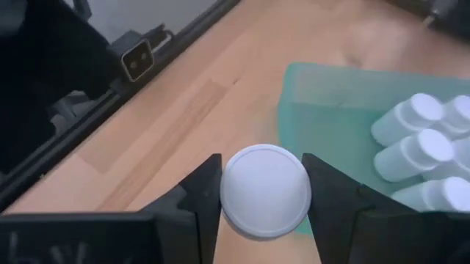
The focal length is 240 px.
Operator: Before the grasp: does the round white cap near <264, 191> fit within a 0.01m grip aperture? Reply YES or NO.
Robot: NO
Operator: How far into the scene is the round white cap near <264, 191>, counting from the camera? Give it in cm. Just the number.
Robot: 9
